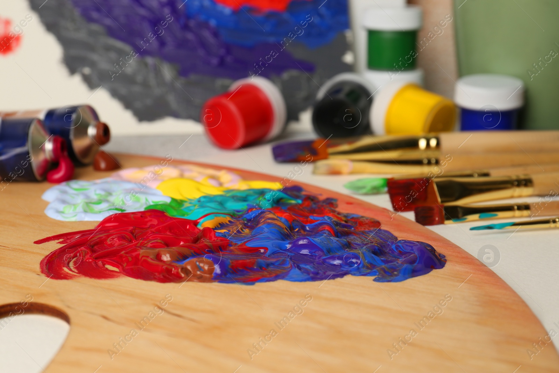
Prompt: How much distance lies between the white jar lid at <489, 92> and the green bottle at <392, 37>, point to point? Use mm. Digits only.
Response: 58

Prompt: How wide is the green bottle at <392, 37>, so I know how far to open the claw? Use mm. Digits only.
Response: 32

Prompt: What's the span of the white jar lid at <489, 92> along its longest direction? Use mm. Digits only.
Response: 33

Prompt: Am I right that the paint jar at <245, 113> is wider than 74 mm? Answer yes or no.
Response: No

